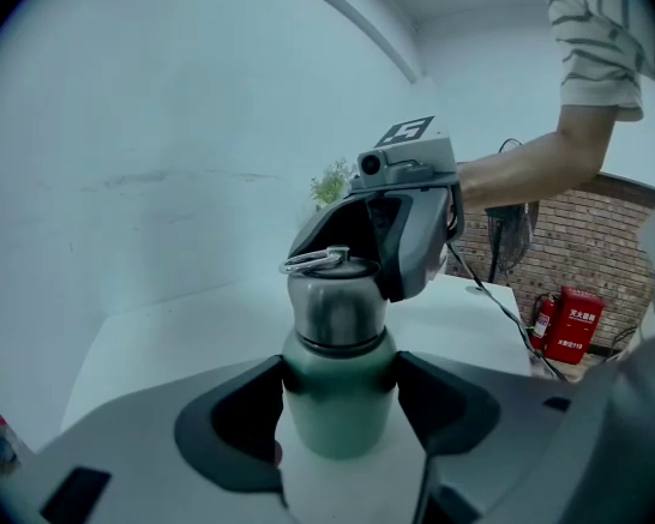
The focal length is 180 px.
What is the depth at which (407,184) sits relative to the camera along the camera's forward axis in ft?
0.436

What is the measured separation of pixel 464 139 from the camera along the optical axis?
3.405 feet

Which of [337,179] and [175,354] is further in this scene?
[337,179]

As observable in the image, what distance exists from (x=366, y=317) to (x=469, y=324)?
0.292 m

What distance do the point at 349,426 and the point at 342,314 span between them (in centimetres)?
8.1

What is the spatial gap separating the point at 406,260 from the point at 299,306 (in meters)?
0.057

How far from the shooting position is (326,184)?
1.520 ft

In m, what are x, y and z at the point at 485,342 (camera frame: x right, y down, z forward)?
(0.239, 0.121, 0.205)

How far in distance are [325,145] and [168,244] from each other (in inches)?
22.75

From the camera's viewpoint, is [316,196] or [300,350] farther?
[316,196]

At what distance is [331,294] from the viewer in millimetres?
84

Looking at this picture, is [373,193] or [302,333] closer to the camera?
[302,333]

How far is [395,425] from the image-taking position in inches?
4.67

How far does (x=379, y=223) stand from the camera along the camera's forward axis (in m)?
0.148

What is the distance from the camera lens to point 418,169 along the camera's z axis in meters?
0.127

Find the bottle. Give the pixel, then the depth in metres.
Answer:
(337, 417), 0.090 metres

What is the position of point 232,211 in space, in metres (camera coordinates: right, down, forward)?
(-0.243, -0.130, 0.428)

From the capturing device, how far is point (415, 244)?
0.077 metres
